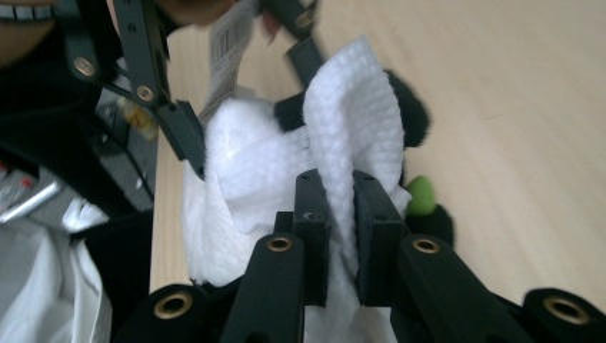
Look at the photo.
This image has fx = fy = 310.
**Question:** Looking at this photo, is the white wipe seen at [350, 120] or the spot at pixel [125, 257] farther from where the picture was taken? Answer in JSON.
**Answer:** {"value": "spot at pixel [125, 257]"}

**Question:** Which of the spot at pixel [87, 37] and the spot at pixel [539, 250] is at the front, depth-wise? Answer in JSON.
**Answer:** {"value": "spot at pixel [87, 37]"}

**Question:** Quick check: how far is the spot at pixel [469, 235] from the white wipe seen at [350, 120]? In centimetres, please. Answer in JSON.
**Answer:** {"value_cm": 18.8}

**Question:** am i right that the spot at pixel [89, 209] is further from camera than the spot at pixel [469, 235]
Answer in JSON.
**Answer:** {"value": true}

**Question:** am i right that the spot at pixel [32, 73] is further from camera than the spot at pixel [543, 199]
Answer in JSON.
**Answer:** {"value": true}

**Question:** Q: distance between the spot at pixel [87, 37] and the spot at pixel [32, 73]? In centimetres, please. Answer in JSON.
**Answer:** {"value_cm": 33.8}

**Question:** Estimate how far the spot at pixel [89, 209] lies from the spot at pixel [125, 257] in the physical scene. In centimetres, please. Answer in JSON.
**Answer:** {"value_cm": 90.0}

